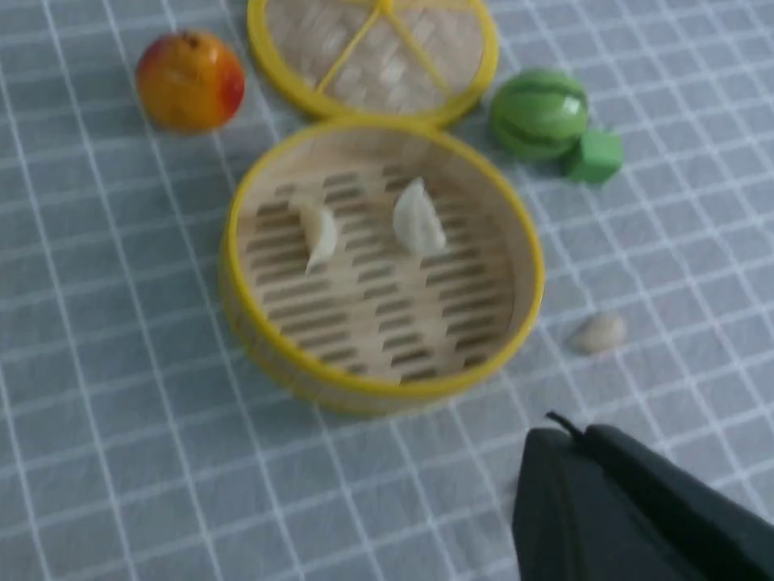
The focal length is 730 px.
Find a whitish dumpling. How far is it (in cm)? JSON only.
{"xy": [415, 219], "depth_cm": 51.0}
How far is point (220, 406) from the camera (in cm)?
48.5
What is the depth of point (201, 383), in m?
0.488
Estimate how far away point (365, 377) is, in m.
0.482
